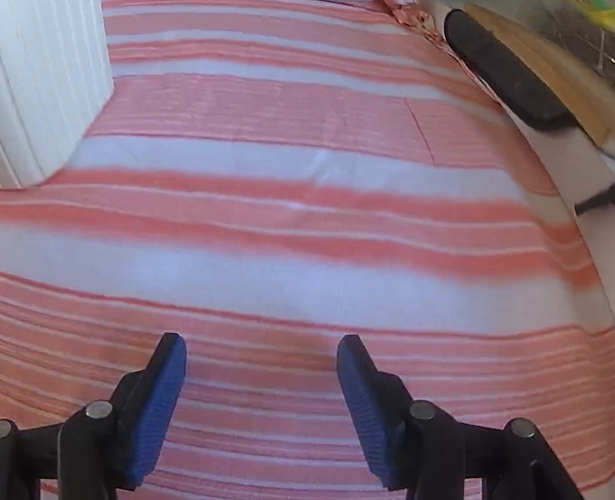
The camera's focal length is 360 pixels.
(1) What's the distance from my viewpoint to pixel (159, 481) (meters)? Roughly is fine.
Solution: 0.09
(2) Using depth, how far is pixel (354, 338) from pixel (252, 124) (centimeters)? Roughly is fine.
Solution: 15
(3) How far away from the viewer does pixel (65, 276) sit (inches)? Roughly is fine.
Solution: 5
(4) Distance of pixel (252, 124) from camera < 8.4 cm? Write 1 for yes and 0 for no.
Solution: 0
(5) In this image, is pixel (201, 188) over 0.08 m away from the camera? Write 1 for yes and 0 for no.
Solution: 1
